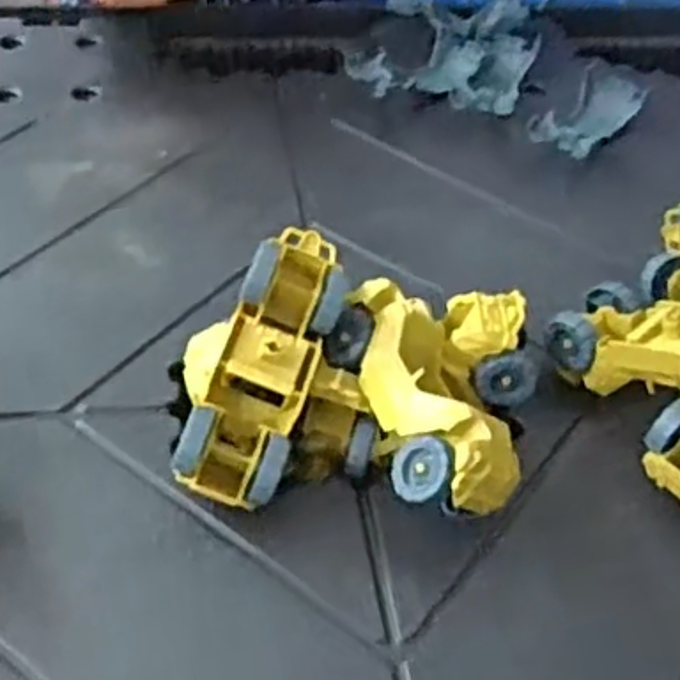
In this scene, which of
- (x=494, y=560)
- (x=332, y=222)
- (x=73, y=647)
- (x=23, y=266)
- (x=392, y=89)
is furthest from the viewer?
(x=392, y=89)

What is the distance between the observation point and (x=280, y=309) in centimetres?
62.3

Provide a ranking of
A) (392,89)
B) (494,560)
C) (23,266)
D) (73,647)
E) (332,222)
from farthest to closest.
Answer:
(392,89) > (332,222) > (23,266) > (494,560) > (73,647)

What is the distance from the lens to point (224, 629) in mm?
544

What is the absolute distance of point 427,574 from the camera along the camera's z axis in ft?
1.907

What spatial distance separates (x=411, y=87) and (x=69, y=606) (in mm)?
548

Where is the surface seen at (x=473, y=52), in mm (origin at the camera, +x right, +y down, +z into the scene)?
(123, -268, 933)

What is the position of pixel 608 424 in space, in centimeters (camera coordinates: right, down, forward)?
(17.0, 5.3, 65.1)

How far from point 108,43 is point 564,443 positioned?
1.875ft

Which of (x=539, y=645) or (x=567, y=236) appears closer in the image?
(x=539, y=645)

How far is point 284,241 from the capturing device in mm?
633

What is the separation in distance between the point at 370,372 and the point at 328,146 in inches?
11.70

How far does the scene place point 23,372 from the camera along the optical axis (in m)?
0.645

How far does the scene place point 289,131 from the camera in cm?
85.8

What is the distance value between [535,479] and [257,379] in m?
0.186

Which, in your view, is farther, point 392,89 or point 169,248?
point 392,89

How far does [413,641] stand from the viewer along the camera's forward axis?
1.812 feet

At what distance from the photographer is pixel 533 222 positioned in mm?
817

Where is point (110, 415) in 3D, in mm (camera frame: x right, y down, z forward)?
(-145, 47, 632)

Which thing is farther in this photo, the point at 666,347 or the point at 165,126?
the point at 165,126

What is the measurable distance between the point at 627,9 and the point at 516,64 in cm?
24.9

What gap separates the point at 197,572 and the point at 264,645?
0.056 meters

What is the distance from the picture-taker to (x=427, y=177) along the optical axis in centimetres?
84.2
